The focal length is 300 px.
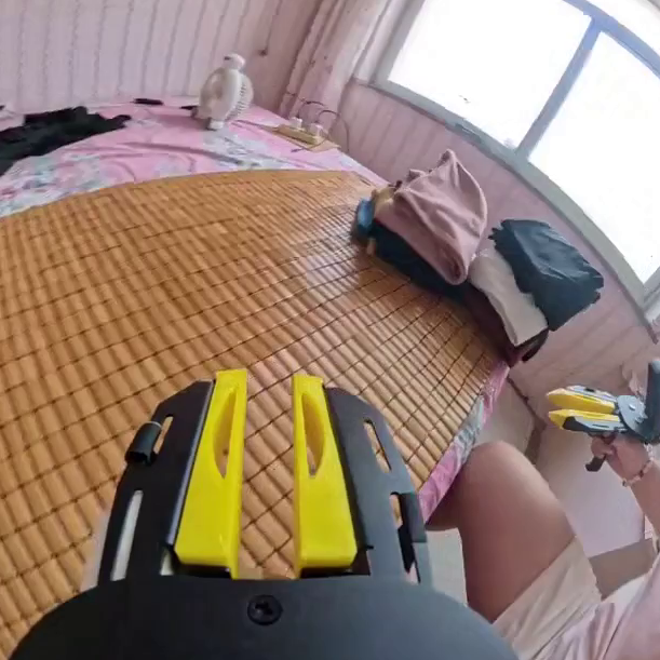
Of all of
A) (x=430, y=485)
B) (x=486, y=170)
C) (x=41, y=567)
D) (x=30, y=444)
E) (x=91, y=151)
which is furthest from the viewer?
(x=486, y=170)

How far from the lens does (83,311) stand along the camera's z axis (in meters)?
0.416

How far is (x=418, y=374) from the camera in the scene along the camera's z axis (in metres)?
0.676

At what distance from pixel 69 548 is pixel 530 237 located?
50.19 inches

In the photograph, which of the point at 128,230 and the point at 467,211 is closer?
the point at 128,230

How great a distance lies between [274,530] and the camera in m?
0.339

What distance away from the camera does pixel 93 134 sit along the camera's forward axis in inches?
34.58

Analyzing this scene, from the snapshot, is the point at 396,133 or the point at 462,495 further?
the point at 396,133

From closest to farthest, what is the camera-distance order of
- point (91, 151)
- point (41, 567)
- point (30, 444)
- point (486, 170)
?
point (41, 567), point (30, 444), point (91, 151), point (486, 170)

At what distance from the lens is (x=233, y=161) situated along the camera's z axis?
3.489 ft

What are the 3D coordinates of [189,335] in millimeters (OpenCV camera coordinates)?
(-240, 5, 487)

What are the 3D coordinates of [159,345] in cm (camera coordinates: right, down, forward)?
(-27.8, 1.9, 44.7)

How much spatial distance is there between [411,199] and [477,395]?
537 mm

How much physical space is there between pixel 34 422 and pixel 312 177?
1.279 m

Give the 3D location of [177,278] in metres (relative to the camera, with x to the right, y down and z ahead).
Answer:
(-0.301, -0.111, 0.559)

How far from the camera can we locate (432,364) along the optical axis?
72.4 centimetres

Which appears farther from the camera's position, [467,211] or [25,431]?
[467,211]

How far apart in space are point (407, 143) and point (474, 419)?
213.2cm

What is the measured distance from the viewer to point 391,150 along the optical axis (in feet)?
7.069

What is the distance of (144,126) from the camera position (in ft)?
3.493

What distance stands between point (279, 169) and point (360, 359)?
3.095 feet

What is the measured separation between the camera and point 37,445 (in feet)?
0.844

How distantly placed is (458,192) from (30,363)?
120.5cm
